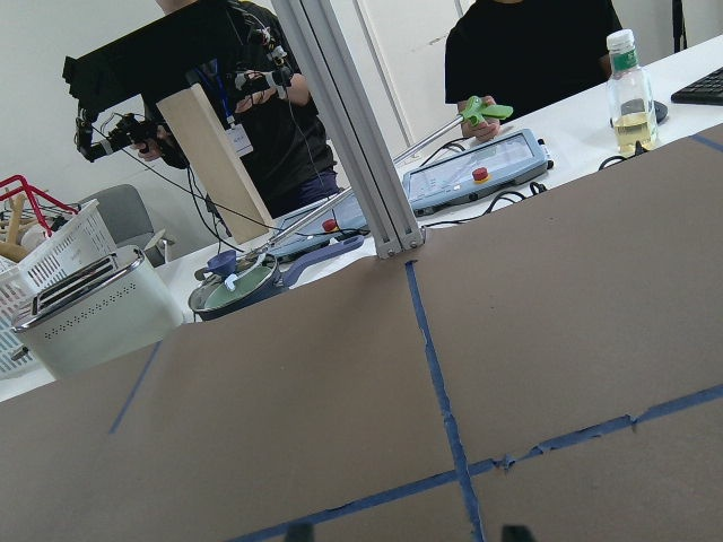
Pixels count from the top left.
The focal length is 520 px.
Which is at less depth: pixel (201, 356) or pixel (566, 499)?
1) pixel (201, 356)
2) pixel (566, 499)
2
Find the distance between pixel (389, 489) and the camera.
1) 1691 millimeters
2) 401 millimeters
3) 823 millimeters
2
How far from the camera would you say pixel (295, 472) is?
1) 456 millimeters
2) 244 millimeters
1
